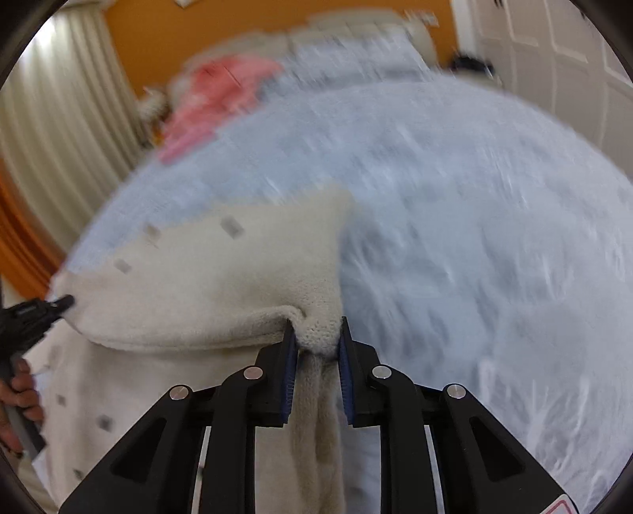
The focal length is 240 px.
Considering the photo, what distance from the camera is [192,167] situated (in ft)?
1.913

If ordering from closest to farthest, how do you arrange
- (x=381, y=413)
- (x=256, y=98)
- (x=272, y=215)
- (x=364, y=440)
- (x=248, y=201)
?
1. (x=381, y=413)
2. (x=364, y=440)
3. (x=272, y=215)
4. (x=248, y=201)
5. (x=256, y=98)

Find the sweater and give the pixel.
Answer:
(206, 285)

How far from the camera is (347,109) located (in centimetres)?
57.7

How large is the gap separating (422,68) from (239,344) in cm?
136.4

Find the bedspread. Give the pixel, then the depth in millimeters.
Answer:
(475, 237), 202 millimeters

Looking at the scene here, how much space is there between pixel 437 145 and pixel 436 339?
1.088 ft

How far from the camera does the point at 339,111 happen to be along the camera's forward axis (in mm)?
579

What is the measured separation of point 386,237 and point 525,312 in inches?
5.86

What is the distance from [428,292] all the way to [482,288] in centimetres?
4.8

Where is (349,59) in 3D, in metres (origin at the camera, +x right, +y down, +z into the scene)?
(0.156, -1.022, 0.879)

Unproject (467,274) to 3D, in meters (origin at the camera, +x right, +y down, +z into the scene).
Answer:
(0.126, 0.007, 0.180)

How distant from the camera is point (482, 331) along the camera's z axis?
0.479 feet

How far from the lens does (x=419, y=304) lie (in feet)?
0.576

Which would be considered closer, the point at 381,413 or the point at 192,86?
the point at 381,413

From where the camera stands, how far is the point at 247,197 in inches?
13.70

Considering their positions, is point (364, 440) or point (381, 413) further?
point (364, 440)

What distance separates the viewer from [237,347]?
0.177m

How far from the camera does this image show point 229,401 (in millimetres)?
63
